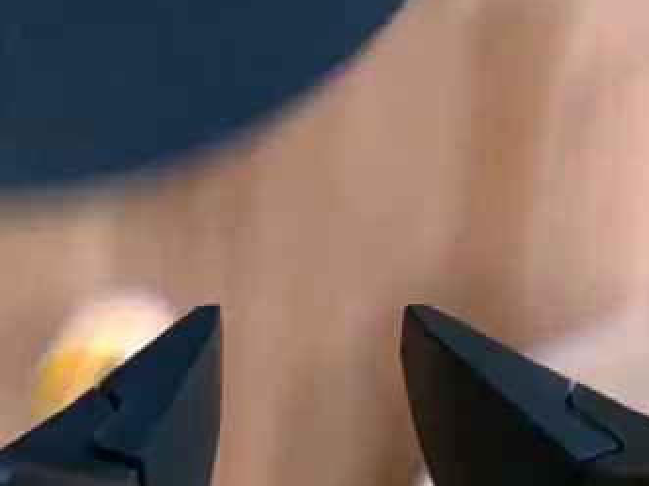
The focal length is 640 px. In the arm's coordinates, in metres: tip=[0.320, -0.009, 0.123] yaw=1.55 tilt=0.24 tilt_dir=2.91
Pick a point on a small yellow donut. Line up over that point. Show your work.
Small yellow donut: at (95, 355)
Spot straight below the gripper: (273, 231)
Offset right in the picture ≈ -0.066 m
Offset up in the picture ≈ -0.045 m
Picture right, in the arm's axes = (cos(yaw), sin(yaw)) = (cos(1.55), sin(1.55)) = (0.021, 1.000)
Picture up, in the arm's axes = (-sin(yaw), cos(yaw)) = (-1.000, 0.021)
Move = offset right · picture right + offset up · picture up = -0.066 · (0.021, 1.000) + (-0.045) · (-1.000, 0.021) = (0.044, -0.067) m
Target = tip + move = (0.320, -0.009) + (0.044, -0.067) = (0.364, -0.076) m
Length of the move = √(0.044² + (-0.067)²) = 0.080 m
Lined up to begin with (within 0.02 m)? 0.080 ≥ 0.02, so no
